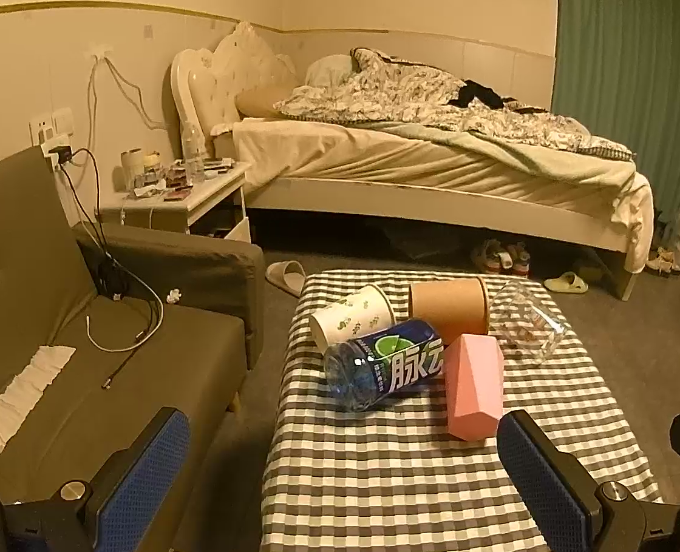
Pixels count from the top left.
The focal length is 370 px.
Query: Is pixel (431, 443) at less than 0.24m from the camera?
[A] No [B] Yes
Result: A
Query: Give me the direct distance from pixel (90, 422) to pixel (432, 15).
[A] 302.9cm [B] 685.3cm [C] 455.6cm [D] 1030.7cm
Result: A
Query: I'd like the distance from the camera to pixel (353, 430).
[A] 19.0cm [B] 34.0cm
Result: B
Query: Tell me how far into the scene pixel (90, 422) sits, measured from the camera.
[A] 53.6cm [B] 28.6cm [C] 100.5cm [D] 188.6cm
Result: A
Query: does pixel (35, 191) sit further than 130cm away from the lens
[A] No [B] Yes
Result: A
